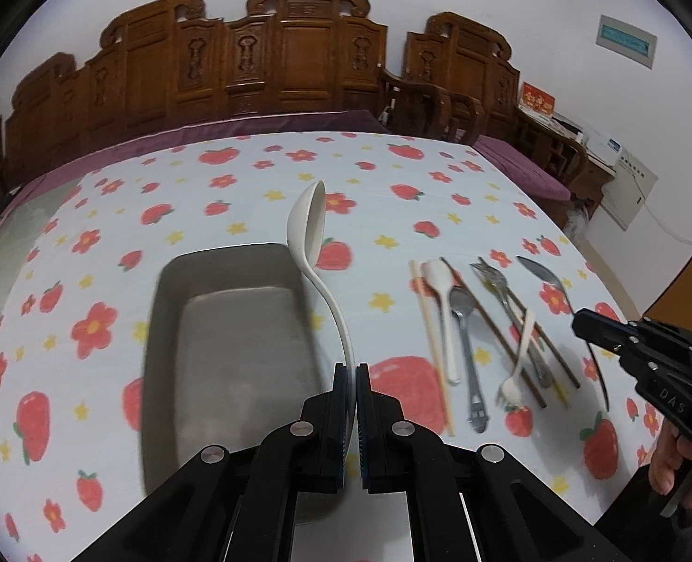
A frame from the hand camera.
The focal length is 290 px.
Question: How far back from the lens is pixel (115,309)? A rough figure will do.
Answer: About 0.23 m

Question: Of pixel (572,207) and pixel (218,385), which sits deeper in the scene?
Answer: Pixel (572,207)

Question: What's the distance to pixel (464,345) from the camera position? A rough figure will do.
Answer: About 0.25 m

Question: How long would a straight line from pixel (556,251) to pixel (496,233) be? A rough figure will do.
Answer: About 0.13 m

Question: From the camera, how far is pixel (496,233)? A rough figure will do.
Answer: About 0.40 m

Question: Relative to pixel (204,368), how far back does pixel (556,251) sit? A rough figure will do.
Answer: About 0.19 m

